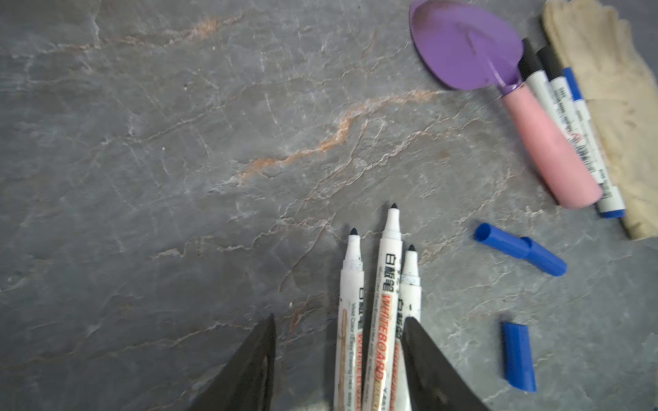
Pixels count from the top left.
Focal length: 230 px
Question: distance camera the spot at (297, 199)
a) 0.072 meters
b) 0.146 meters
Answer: b)

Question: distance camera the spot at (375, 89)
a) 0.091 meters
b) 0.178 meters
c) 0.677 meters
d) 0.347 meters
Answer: b)

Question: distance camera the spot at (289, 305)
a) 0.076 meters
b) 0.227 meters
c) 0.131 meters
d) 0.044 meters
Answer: c)

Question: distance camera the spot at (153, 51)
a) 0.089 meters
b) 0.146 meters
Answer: b)

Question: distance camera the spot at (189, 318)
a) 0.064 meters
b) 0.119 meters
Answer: b)

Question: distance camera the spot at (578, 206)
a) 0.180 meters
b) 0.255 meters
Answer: a)

